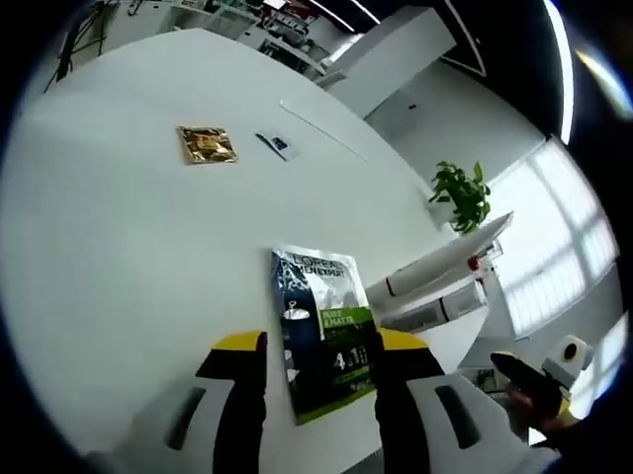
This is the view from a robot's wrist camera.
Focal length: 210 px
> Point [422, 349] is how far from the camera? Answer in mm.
75 mm
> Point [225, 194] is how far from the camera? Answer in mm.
178 mm
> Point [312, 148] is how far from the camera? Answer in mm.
353 mm
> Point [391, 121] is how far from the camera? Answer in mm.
2925 mm
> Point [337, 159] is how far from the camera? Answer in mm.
406 mm
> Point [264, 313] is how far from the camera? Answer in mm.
147 mm
